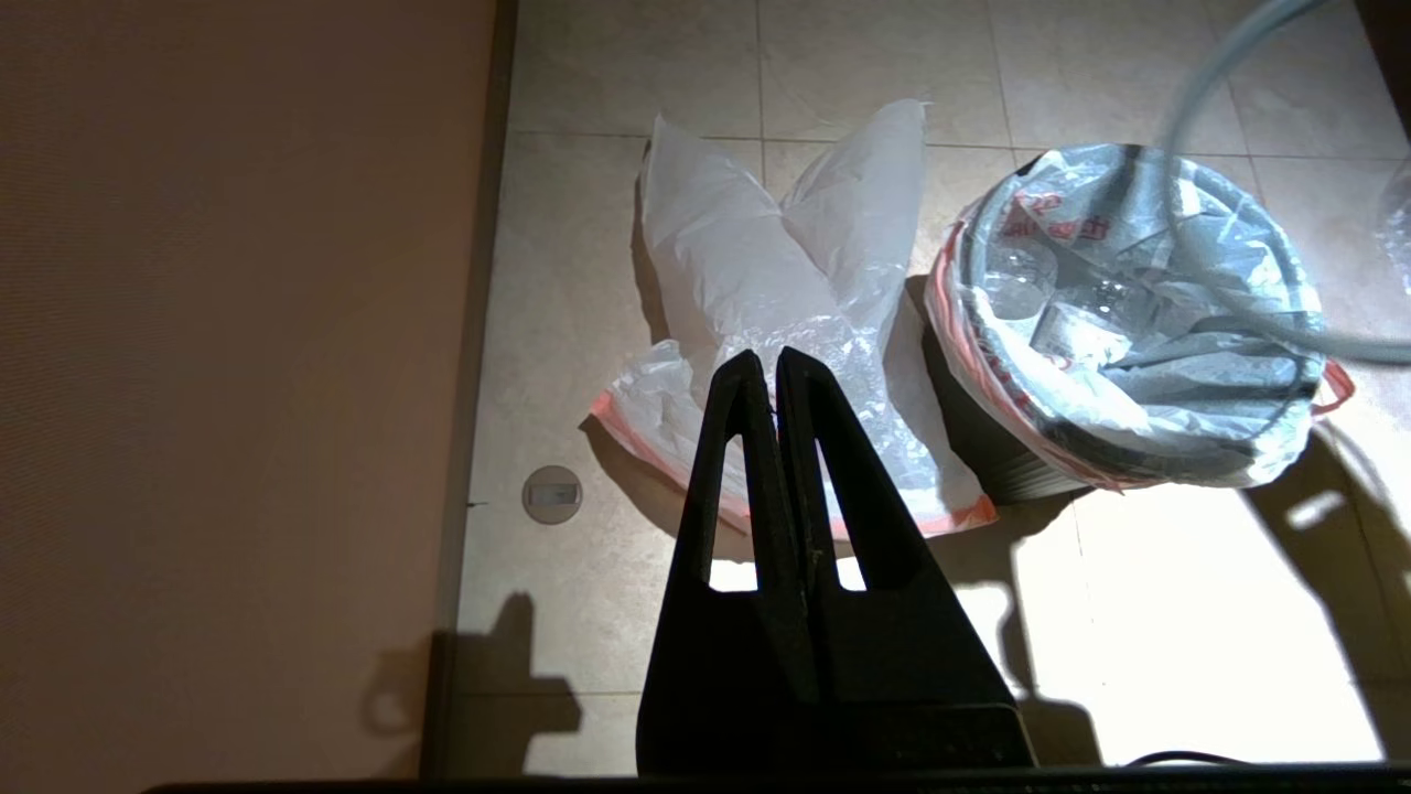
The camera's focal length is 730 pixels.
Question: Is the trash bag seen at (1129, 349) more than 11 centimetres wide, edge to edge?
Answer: Yes.

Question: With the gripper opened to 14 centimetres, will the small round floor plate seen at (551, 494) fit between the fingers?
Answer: Yes.

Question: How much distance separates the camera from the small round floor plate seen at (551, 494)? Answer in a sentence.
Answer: The z-distance from the camera to the small round floor plate seen at (551, 494) is 76.4 centimetres.

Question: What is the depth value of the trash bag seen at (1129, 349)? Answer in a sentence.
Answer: Relative to the camera, the trash bag seen at (1129, 349) sits at a depth of 66.3 centimetres.

